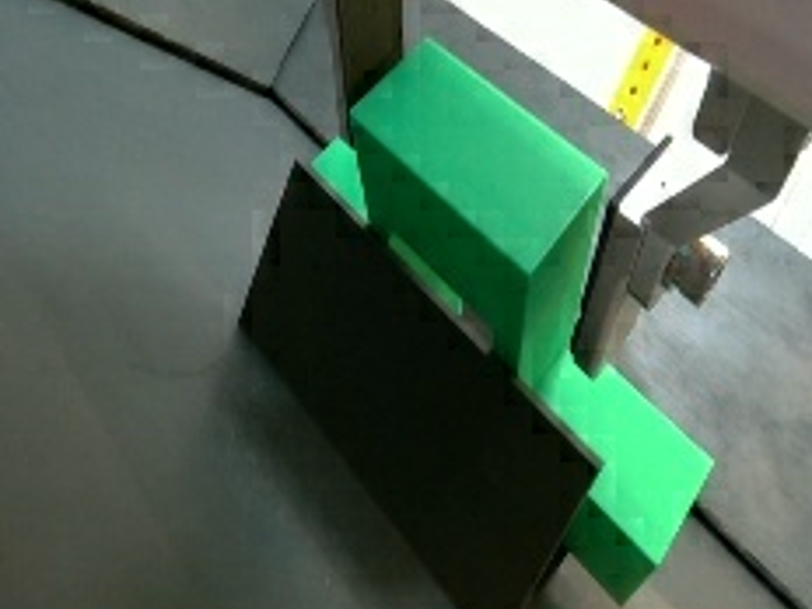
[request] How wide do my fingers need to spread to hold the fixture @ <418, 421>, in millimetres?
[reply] 49 mm.
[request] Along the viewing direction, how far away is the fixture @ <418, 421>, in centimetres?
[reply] 15.7 cm.
